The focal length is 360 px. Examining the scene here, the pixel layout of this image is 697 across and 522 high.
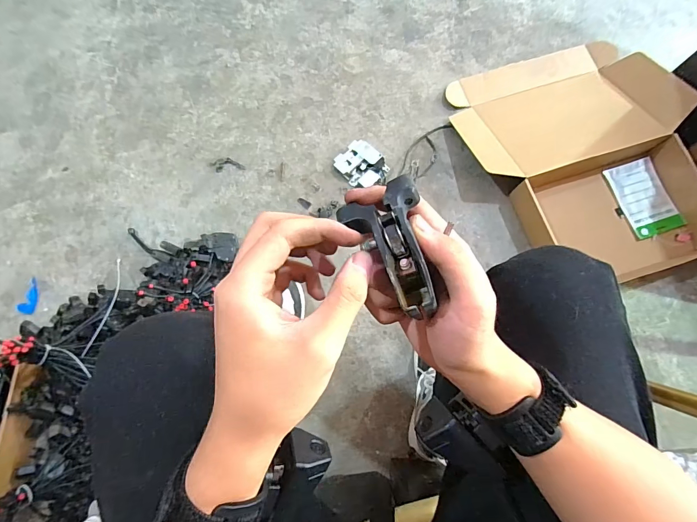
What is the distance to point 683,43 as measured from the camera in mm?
927

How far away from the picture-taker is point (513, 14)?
947 mm

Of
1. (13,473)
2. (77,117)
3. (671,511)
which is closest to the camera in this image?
(671,511)

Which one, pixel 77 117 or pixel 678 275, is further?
pixel 77 117

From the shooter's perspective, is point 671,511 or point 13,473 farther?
point 13,473

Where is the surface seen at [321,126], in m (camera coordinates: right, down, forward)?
(-0.068, -0.336, 0.889)

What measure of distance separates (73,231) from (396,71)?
2.896 ft

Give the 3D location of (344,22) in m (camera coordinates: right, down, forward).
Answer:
(-0.010, -0.636, 0.952)

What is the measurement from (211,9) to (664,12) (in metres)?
1.209

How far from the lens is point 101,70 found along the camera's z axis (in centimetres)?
94.1

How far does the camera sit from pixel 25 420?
2.318 ft

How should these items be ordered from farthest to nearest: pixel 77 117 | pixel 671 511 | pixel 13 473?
pixel 77 117
pixel 13 473
pixel 671 511

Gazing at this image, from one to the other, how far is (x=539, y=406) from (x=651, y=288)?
81.2 cm

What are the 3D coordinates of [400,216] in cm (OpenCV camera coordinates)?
(2.8, -2.4, 19.6)

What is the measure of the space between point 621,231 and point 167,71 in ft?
3.963

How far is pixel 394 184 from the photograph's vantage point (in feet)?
0.673

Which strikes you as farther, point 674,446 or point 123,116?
point 123,116

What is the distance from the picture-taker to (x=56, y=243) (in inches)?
33.04

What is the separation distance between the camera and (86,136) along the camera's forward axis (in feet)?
2.956

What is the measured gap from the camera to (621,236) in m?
0.847

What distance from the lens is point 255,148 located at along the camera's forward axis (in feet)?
2.875

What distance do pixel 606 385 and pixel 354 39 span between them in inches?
38.03

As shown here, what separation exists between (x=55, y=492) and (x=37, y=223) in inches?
23.15
